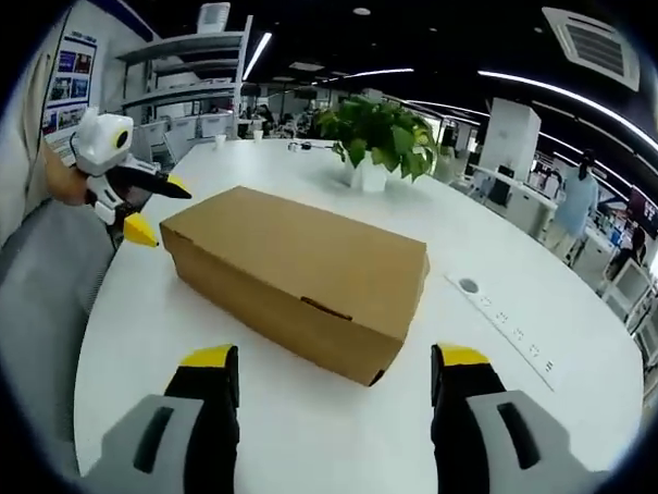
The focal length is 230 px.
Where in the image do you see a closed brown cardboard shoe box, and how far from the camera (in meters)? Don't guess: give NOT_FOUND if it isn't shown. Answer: (295, 273), 0.185 metres
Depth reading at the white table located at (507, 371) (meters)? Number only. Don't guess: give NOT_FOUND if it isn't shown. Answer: 0.195
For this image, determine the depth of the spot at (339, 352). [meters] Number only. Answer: 0.176
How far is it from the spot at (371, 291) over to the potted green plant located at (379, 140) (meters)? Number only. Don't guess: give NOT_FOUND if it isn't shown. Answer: 0.499
